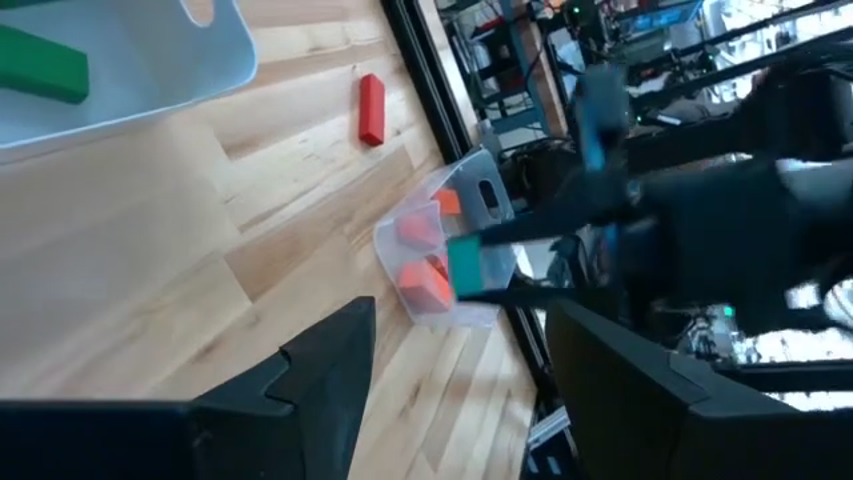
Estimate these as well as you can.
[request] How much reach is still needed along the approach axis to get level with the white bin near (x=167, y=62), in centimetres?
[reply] Around 17.4 centimetres forward.
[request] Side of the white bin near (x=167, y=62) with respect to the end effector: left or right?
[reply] I'd say left.
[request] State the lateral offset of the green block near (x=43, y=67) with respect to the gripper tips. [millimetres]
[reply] Roughly 195 millimetres to the left.
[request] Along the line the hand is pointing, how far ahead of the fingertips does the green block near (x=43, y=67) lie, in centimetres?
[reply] The green block near (x=43, y=67): 12.3 centimetres.
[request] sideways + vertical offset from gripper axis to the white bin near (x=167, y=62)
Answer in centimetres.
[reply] It's 16.4 centimetres to the left and 7.0 centimetres up in the gripper's frame.
